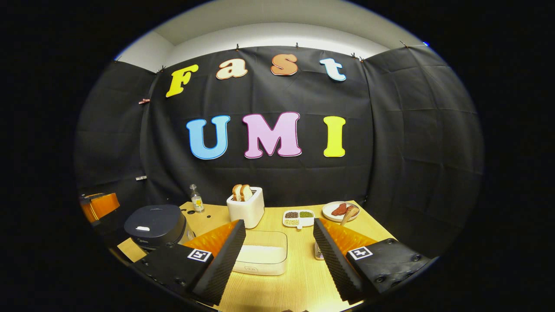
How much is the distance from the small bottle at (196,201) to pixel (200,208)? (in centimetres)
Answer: 5.6 cm
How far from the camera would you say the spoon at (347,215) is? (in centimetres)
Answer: 35.7 cm
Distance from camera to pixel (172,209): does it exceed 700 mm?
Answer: no
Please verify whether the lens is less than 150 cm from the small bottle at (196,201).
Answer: yes
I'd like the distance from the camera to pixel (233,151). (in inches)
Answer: 32.9 in
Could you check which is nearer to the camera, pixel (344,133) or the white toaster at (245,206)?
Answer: the white toaster at (245,206)
